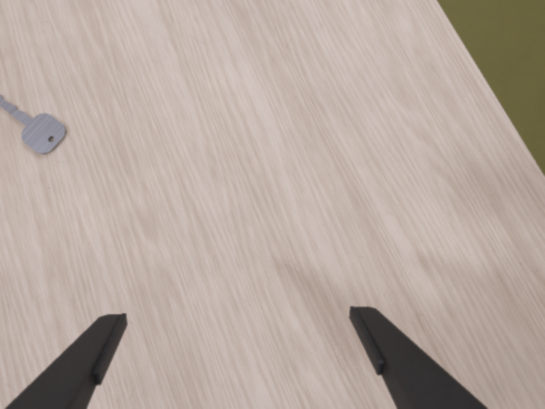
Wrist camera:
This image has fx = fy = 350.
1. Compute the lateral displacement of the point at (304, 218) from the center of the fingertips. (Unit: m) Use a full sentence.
Taken left-right from the claw, the point at (304, 218) is located 0.041 m to the right.
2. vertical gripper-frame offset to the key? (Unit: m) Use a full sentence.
The end-effector-frame vertical offset from the gripper line to the key comes out to 0.044 m up.
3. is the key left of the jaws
Yes
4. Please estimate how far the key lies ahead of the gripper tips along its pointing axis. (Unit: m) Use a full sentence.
The forward distance from the fingertips along the approach axis to the key is 0.133 m.
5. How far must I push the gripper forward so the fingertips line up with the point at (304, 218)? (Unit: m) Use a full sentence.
The forward distance from the fingertips along the approach axis to the point at (304, 218) is 0.105 m.
